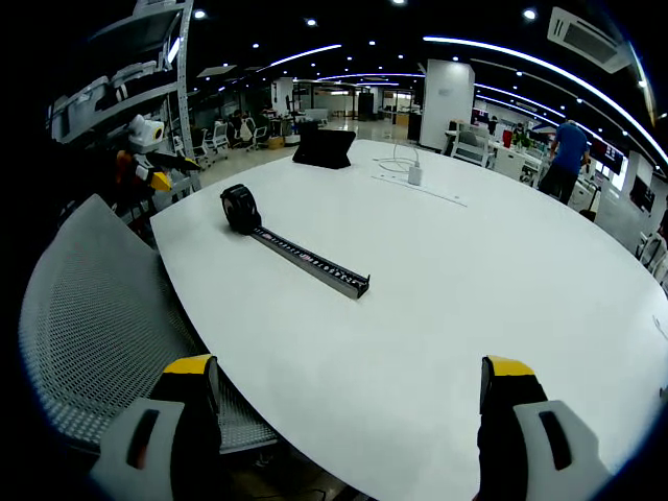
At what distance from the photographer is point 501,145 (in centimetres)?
245.7

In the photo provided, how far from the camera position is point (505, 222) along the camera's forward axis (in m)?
0.447

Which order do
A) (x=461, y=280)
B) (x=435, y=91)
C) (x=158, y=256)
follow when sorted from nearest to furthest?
(x=461, y=280) < (x=158, y=256) < (x=435, y=91)

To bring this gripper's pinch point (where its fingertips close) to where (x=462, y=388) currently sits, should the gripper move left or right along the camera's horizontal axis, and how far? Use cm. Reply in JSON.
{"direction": "right", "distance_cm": 11.9}

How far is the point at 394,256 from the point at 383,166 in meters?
0.517

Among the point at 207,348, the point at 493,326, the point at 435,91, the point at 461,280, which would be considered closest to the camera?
the point at 207,348

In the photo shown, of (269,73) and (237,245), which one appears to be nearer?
(237,245)

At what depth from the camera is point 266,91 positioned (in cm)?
482.3

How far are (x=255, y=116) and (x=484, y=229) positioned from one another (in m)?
5.946

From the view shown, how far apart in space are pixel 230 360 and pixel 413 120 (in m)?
6.375

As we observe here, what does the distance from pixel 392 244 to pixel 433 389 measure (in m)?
0.241

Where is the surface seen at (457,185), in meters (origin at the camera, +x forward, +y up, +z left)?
(0.626, 0.231, -0.372)

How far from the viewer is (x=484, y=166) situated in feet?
7.848

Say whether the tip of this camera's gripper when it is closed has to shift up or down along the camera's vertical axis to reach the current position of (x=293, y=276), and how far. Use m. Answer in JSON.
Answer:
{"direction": "up", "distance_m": 0.034}

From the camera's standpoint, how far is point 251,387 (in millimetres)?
180

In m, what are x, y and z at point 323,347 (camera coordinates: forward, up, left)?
(0.222, -0.097, 0.021)

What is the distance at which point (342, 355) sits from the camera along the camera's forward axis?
0.215 m

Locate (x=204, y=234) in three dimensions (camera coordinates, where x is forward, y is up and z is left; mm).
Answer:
(403, 47, 294)

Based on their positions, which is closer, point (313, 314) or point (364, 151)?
point (313, 314)

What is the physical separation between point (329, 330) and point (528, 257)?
420mm

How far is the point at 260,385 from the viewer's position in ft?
0.600

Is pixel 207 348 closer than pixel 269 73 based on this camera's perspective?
Yes

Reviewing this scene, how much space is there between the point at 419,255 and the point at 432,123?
5.775 meters

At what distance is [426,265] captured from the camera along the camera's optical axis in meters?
0.324

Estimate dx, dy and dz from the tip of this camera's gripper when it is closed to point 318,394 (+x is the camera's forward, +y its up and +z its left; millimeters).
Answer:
(55, -69, 27)

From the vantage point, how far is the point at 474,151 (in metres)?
2.402

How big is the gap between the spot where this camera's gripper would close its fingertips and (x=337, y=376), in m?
0.091
